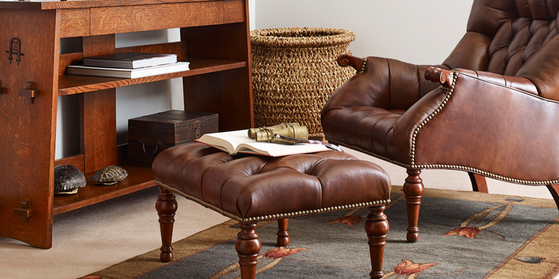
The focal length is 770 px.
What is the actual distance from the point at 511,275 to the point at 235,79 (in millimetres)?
1863

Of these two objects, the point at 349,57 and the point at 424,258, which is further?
the point at 349,57

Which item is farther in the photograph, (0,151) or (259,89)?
(259,89)

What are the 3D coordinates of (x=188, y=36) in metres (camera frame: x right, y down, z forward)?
(-0.45, -0.51, 3.84)

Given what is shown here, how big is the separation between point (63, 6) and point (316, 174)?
1117 mm

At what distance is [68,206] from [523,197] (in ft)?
5.93

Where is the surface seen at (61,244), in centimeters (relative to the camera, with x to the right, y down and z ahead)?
(-75, 36, 268)

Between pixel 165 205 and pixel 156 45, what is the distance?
4.75 ft

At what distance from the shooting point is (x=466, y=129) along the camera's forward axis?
8.45 feet

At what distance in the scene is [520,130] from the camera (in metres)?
2.66

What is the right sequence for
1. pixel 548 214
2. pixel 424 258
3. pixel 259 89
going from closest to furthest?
pixel 424 258
pixel 548 214
pixel 259 89

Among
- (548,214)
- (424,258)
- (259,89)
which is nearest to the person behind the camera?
(424,258)

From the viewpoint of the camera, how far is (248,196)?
1918 millimetres

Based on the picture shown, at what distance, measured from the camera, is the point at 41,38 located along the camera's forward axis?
8.63 feet

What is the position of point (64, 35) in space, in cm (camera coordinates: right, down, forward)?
(-74, -36, 269)

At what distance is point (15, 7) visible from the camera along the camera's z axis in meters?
2.62

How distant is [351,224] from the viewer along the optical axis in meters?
2.82

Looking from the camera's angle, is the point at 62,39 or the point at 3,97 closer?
the point at 3,97

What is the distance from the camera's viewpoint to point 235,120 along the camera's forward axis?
12.3 feet

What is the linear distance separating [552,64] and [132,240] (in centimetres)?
162

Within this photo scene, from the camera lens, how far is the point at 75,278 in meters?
2.33

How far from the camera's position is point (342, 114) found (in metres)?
2.99

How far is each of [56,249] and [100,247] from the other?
146 millimetres
